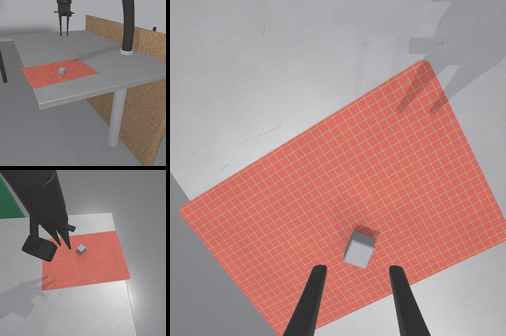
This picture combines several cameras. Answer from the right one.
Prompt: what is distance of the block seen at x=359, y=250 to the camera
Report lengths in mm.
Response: 247 mm or so.

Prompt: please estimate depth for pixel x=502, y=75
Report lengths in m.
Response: Roughly 0.209 m.

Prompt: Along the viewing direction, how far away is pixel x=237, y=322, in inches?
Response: Somewhere near 58.6 in.

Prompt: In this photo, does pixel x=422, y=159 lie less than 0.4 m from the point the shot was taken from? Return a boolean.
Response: True

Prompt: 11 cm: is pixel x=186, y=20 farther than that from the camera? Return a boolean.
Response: True

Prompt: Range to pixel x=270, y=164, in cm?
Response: About 26.2 cm.

